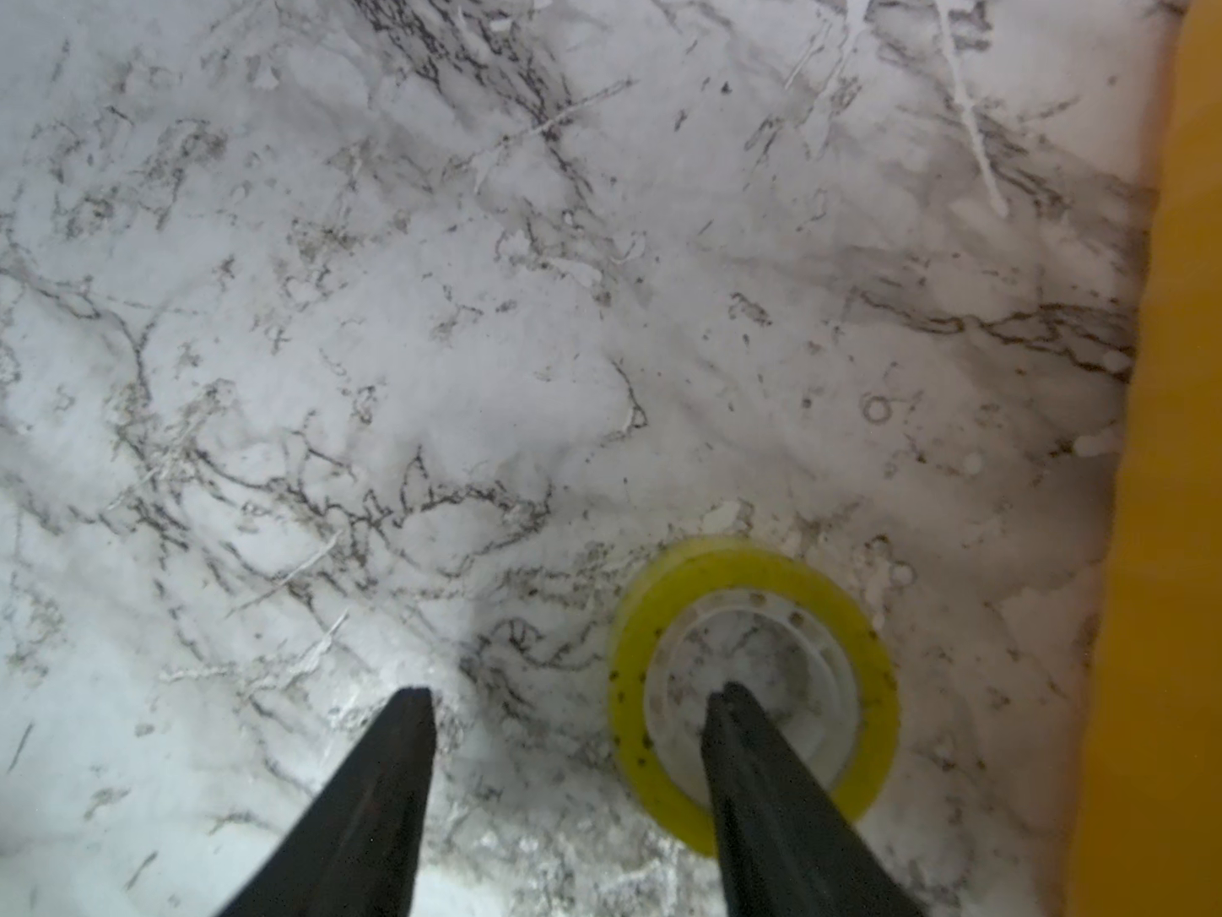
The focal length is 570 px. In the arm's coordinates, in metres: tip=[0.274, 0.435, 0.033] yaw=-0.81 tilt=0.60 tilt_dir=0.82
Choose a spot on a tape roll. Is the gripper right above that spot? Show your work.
Tape roll: at (711, 577)
Spot straight below the gripper: (579, 688)
Error right in the picture ≈ 0.023 m
Error up in the picture ≈ 0.023 m
Picture right, in the arm's axes = (cos(yaw), sin(yaw)) = (cos(-0.81), sin(-0.81)) = (0.689, -0.724)
Picture up, in the arm's axes = (-sin(yaw), cos(yaw)) = (0.724, 0.689)
Move = error right × picture right + error up × picture up = 0.023 × (0.689, -0.724) + 0.023 × (0.724, 0.689) = (0.032, -0.001) m
Goal = tip + move = (0.274, 0.435) + (0.032, -0.001) = (0.306, 0.434) m
Distance to move = √(0.032² + (-0.001)²) = 0.032 m
Lined up (within 0.02 m)? 0.032 ≥ 0.02, so no
